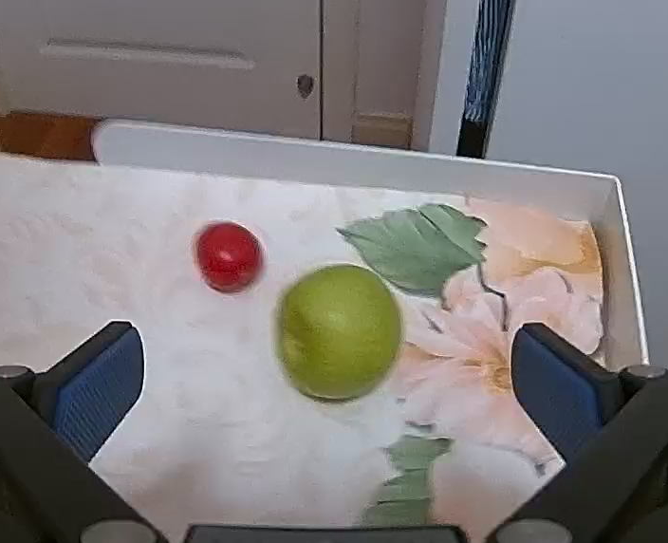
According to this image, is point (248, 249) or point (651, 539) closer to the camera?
point (651, 539)

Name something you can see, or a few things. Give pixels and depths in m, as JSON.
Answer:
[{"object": "small red fruit", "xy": [227, 254], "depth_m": 0.296}, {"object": "green apple", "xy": [339, 330], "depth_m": 0.248}]

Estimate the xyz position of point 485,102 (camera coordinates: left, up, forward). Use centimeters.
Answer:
(-8.0, 8.8, 35.8)

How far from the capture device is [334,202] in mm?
330

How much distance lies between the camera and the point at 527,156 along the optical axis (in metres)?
0.37

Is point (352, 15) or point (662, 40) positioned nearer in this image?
point (662, 40)

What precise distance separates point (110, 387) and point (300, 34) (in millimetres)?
1173

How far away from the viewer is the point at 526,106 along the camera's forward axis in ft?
1.14

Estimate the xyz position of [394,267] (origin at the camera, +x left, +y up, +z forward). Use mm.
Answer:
(-27, 2, 315)

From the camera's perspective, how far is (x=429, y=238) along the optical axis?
1.043 feet

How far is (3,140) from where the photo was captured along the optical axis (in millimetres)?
1409

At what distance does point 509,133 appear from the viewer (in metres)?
0.36

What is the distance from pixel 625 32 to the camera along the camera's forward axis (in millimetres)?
302

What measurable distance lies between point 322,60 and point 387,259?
996mm

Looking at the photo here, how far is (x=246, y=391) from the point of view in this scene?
0.903 ft

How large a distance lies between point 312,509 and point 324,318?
0.07 m

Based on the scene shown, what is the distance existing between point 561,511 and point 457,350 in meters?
0.22

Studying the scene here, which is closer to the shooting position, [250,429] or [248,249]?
[250,429]
